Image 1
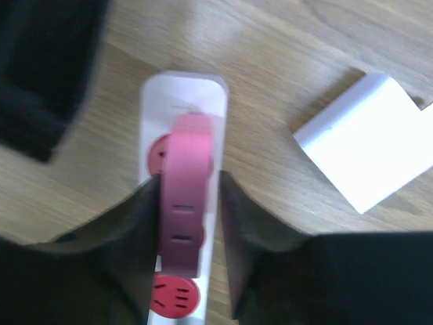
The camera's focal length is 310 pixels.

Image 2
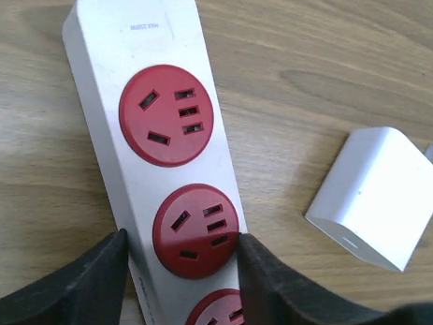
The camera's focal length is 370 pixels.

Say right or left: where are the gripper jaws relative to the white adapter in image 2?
left
